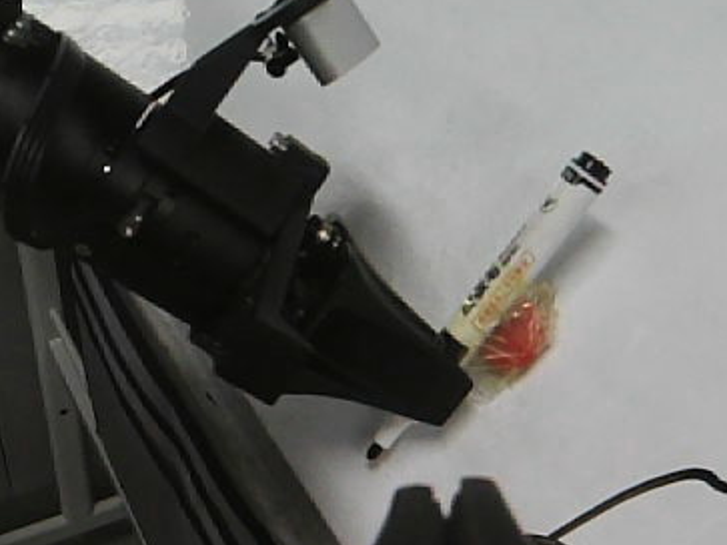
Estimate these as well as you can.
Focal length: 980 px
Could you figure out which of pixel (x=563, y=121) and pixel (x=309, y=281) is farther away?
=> Pixel (x=563, y=121).
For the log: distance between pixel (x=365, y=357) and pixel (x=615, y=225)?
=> 112 millimetres.
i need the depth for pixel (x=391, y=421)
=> 382 millimetres.
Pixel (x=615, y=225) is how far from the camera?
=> 365 millimetres.
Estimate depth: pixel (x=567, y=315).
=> 361 millimetres.
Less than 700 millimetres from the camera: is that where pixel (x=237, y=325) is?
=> Yes.
